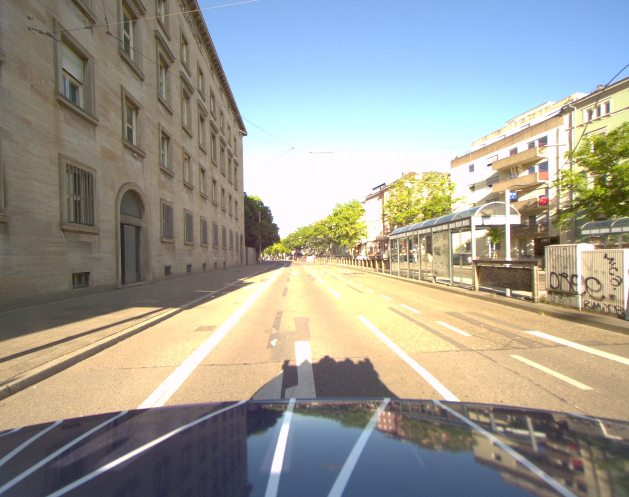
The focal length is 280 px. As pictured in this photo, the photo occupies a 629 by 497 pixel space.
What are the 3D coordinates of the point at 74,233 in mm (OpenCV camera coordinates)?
(-8066, -510, 8744)

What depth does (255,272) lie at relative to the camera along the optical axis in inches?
1043

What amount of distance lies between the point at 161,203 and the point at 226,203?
50.7 feet

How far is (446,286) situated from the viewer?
38.5 ft

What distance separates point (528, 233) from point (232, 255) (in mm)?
33401

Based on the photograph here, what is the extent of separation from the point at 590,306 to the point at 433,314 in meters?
2.94

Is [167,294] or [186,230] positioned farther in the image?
[186,230]

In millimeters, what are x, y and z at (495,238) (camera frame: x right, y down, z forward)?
(20409, -1027, 33658)

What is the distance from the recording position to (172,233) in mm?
16150

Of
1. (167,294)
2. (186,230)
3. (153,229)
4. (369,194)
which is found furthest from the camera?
(369,194)

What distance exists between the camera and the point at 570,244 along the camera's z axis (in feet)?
100

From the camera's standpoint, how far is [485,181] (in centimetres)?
3986

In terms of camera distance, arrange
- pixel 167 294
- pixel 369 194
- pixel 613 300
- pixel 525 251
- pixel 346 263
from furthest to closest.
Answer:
1. pixel 369 194
2. pixel 525 251
3. pixel 346 263
4. pixel 167 294
5. pixel 613 300

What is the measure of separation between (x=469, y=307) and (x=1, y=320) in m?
12.1

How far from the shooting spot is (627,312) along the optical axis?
5.64 meters

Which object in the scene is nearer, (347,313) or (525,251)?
(347,313)

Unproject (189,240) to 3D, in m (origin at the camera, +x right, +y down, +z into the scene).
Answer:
(-8.80, -0.52, 18.90)

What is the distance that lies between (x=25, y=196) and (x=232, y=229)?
25366 millimetres

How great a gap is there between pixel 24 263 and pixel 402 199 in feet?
136

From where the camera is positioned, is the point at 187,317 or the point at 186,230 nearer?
the point at 187,317

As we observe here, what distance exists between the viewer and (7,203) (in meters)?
6.69

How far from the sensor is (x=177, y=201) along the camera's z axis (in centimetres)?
1727

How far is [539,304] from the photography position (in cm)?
761
